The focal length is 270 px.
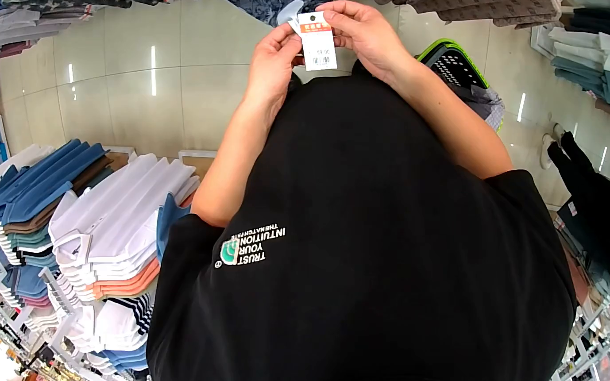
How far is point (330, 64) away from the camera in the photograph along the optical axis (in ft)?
1.20

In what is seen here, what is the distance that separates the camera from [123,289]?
714 millimetres

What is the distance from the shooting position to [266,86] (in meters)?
0.34

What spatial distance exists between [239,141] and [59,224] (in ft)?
2.91

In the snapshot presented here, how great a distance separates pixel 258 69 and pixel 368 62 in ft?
0.51

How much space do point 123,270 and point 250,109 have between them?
0.71 m

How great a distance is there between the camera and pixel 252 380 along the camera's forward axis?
0.15m

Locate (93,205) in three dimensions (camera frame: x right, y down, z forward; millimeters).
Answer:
(-824, 50, 827)

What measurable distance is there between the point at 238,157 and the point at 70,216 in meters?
0.88

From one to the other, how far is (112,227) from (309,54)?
844 mm

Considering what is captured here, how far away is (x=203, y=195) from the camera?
394 millimetres

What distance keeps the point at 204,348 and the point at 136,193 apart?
958mm

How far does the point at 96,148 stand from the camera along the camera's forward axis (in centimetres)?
119.1

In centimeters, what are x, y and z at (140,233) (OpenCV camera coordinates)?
(-53.6, 13.9, 76.9)

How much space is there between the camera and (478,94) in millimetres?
1038

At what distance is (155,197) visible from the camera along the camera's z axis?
3.094ft

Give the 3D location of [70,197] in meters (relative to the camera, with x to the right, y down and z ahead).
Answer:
(-0.970, 0.018, 0.822)

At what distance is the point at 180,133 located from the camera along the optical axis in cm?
154.4
